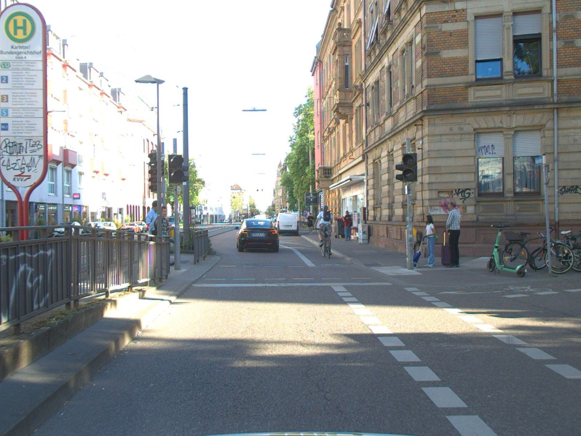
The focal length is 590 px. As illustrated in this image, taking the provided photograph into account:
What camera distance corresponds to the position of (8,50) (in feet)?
21.0

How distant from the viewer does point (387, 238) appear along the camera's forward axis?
26196mm

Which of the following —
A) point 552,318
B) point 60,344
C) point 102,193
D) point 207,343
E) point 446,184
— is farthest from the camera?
point 102,193

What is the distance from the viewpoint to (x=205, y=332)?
7579 mm

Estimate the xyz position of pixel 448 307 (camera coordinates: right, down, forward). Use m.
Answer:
(2.51, 1.35, 9.33)

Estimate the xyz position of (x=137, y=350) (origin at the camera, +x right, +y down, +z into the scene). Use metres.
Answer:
(-1.72, 1.42, 6.59)

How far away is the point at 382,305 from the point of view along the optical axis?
971 cm

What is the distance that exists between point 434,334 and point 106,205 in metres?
67.8

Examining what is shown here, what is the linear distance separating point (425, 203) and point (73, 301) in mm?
15433

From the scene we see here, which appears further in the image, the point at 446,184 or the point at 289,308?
the point at 446,184

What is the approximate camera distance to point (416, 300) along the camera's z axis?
10.1 metres

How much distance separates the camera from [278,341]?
22.4 feet

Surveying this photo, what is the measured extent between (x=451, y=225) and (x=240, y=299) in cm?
827

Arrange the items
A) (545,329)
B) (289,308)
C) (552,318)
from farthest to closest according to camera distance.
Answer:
(289,308), (552,318), (545,329)

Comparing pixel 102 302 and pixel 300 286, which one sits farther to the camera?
pixel 300 286

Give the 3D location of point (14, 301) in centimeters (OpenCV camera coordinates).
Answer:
(-253, 73, 535)

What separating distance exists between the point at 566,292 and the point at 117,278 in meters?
7.97

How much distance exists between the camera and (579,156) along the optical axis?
18.9m

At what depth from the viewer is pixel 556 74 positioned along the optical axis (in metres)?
18.9

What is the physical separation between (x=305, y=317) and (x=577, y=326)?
11.9 feet

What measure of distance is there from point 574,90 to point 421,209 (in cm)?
616

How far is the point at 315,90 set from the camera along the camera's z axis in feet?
195
